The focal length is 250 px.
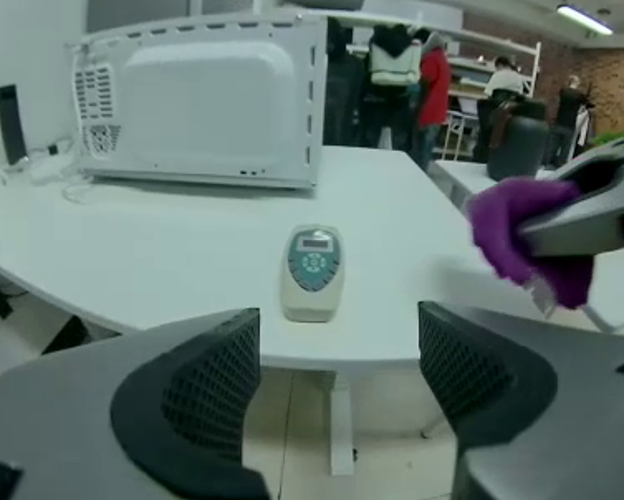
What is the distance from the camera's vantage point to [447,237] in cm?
30.9

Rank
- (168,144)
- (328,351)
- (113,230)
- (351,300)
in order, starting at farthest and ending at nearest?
(168,144) → (113,230) → (351,300) → (328,351)

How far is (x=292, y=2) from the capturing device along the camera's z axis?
284.6 centimetres

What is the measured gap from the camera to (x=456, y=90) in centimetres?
262.0

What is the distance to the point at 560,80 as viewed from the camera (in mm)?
2569

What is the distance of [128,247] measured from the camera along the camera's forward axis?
27.1 cm

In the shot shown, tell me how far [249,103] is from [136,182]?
28.4 centimetres

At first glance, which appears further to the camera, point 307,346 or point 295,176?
point 295,176

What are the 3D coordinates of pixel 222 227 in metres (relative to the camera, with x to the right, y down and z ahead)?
(-0.114, -0.025, 0.316)

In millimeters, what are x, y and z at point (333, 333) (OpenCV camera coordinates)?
(16, 67, 203)

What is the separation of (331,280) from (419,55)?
1.587m

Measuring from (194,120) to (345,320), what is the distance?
31.5cm

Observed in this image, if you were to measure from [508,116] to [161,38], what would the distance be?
69.5 centimetres

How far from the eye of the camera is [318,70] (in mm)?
269

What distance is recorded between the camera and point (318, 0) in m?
2.768

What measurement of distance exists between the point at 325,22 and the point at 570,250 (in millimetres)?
350

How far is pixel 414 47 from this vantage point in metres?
1.065

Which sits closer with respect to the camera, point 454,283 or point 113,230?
point 454,283

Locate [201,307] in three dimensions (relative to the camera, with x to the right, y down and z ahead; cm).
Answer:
(-9.6, 5.2, 21.8)

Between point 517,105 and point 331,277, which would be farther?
point 517,105

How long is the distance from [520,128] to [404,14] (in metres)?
4.078

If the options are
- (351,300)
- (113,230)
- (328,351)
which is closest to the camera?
(328,351)

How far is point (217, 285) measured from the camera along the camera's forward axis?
0.240 m
